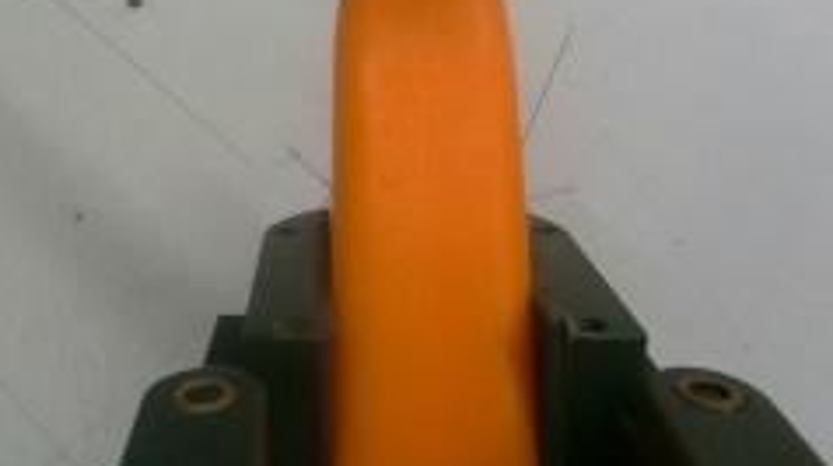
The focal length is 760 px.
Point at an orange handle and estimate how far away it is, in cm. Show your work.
Position in the image: (432, 390)
Endpoints: (334, 231), (523, 231)
Size in the image = 523 - 334 = 189 px
Actual size ≈ 2.1 cm
Distance from the camera = focal length · actual size / size in the image = 760 · 2.1 / 189 = 8.4 cm
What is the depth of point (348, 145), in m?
0.090
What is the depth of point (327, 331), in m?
0.080
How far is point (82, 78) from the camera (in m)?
0.242
